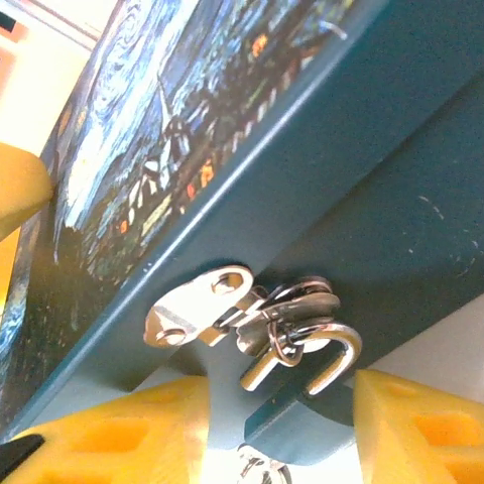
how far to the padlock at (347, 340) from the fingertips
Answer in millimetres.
The Euclidean distance from the gripper fingertips to the padlock at (347, 340) is 25 mm.
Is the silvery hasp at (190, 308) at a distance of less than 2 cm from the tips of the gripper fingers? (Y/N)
N
